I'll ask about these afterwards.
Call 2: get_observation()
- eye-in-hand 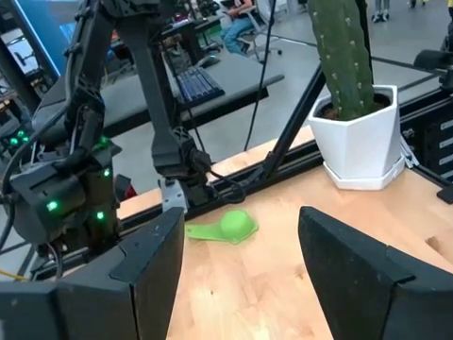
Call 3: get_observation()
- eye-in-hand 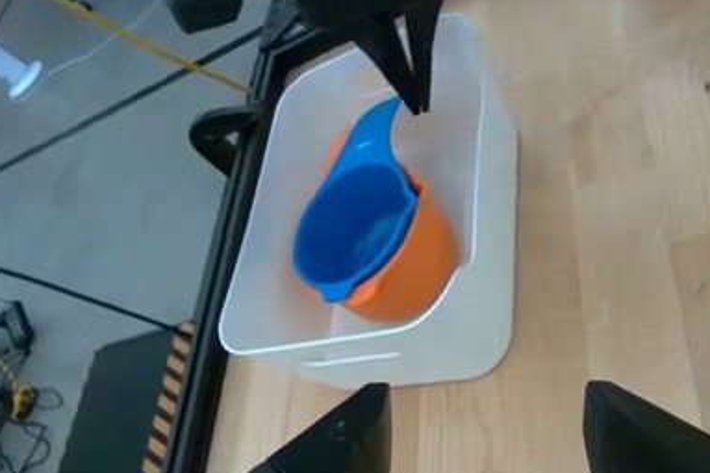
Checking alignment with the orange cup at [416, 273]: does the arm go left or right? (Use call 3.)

Left

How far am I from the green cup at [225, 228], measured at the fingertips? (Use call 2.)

42.8 cm

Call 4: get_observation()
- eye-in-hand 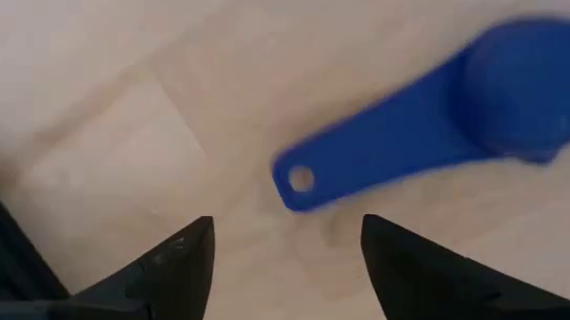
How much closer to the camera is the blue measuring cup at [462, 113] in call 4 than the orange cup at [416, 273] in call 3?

18.8 cm

